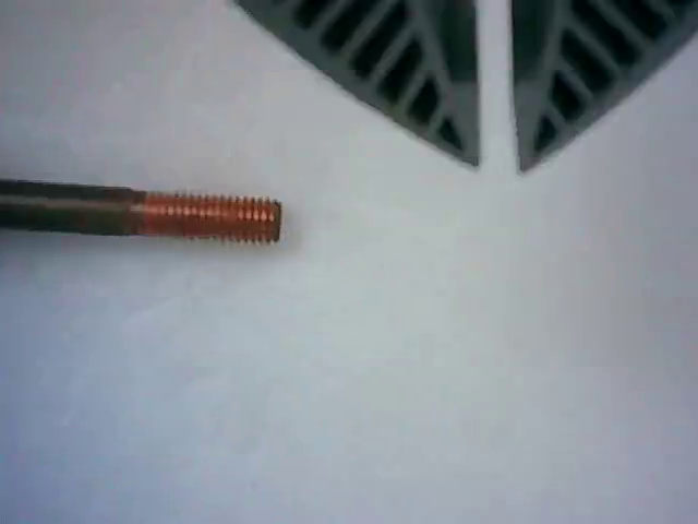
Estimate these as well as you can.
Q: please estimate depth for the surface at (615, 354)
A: Approx. 20.8 cm.
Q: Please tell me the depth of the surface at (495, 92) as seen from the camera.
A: Approx. 22.7 cm.
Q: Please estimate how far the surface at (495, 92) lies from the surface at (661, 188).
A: Approx. 8.2 cm.
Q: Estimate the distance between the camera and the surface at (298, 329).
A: Approx. 23.0 cm.
